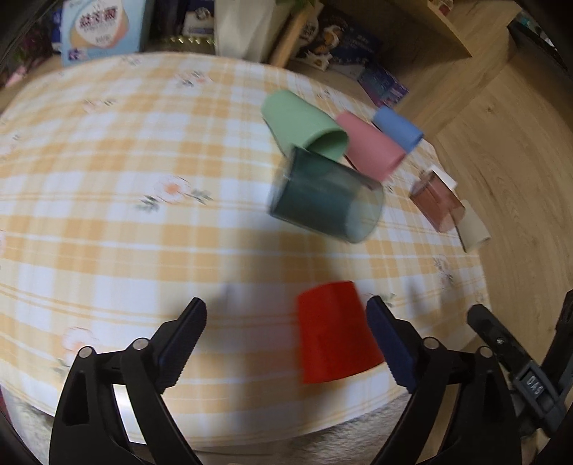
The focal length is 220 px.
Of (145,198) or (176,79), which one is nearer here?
(145,198)

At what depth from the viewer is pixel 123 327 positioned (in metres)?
0.12

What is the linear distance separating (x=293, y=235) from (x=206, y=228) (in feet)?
0.27

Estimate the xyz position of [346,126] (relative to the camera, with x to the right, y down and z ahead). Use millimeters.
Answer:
(84, -152, 266)

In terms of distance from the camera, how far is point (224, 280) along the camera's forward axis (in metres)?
0.17

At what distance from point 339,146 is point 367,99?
51.0cm

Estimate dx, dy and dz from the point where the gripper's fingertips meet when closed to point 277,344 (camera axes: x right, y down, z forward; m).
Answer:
(-0.006, 0.050, 0.031)

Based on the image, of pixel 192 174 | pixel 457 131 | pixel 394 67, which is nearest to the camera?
pixel 192 174

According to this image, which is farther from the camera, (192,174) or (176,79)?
(176,79)

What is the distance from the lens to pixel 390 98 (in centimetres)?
53.7

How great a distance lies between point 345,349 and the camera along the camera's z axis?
0.12 metres

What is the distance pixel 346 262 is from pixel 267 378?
136mm

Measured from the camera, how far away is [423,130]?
1.760 feet

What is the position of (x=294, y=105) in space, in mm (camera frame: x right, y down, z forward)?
(11, -150, 219)

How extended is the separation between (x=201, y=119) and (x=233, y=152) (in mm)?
72

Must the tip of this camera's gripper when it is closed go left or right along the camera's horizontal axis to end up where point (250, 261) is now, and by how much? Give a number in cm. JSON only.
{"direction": "left", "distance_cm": 2.9}

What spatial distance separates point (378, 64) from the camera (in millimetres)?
527

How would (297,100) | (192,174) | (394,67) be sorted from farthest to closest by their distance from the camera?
(394,67)
(297,100)
(192,174)

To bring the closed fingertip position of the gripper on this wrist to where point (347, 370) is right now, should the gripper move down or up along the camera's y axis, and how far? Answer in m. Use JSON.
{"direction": "down", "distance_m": 0.046}

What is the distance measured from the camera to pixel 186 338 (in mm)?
82

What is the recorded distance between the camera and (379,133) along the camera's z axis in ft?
0.83

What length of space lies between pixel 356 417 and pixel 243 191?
0.25 meters

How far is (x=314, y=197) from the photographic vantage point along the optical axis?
0.559 feet

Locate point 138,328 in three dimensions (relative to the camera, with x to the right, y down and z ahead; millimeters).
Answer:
(-107, 66, 125)

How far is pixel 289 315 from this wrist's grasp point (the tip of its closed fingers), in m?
0.05

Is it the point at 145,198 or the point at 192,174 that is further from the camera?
the point at 192,174

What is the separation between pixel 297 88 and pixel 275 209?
12.86 inches
